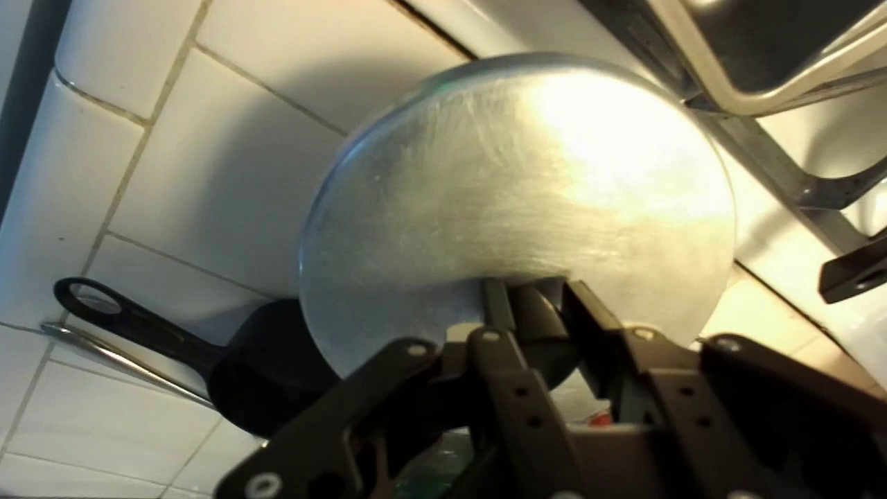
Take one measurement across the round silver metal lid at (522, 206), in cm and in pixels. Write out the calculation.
Actual size ≈ 13.2 cm
Endpoints: (305, 226), (730, 188)
Size in the image = sqrt((730 - 305)^2 + (226 - 188)^2) = 427 px
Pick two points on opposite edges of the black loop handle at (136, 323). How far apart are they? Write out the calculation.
Actual size ≈ 1.7 cm
Endpoints: (128, 340), (144, 308)
Size in the image = sqrt((144 - 128)^2 + (340 - 308)^2) = 36 px
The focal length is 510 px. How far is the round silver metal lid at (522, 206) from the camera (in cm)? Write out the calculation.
Depth = focal length * actual size / size in the image = 510 * 13.2 / 427 = 15.8 cm
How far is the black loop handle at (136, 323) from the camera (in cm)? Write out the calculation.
Depth = focal length * actual size / size in the image = 510 * 1.7 / 36 = 24.1 cm
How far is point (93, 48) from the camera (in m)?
0.199
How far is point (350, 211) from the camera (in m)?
0.150
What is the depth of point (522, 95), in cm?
13.7
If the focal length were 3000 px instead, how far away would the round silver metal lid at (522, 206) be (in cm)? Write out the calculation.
Depth = focal length * actual size / size in the image = 3000 * 13.2 / 427 = 92.7 cm
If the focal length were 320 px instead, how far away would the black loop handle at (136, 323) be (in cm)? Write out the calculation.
Depth = focal length * actual size / size in the image = 320 * 1.7 / 36 = 15.1 cm
